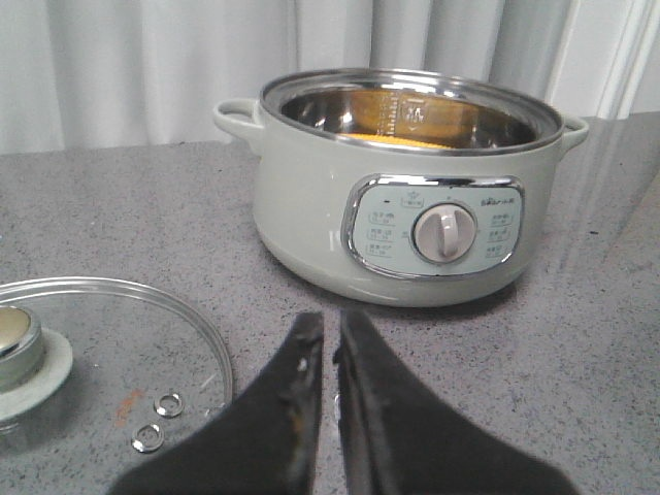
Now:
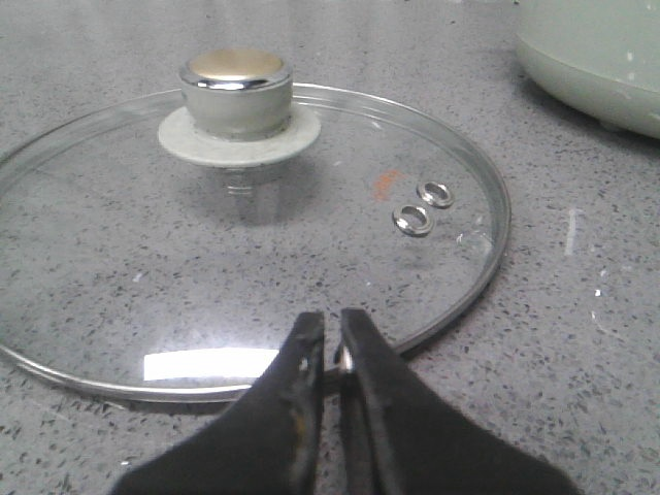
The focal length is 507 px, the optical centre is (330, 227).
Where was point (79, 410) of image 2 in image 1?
out of view
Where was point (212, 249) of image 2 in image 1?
out of view
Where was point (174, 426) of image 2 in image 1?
out of view
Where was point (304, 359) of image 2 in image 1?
on the gripper
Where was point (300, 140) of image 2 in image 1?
[53, 381]
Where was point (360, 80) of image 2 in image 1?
[130, 254]
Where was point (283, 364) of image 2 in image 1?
on the gripper
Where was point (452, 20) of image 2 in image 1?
[219, 167]
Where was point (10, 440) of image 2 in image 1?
out of view
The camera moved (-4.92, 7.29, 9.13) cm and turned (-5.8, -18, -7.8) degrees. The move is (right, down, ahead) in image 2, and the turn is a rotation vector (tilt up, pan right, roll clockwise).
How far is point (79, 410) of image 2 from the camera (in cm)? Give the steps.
Same point in image 1: out of view, so can't triangulate
Depth ~ 15.1 cm
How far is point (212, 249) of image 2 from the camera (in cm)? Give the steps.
Same point in image 1: out of view, so can't triangulate
Depth ~ 21.4 cm
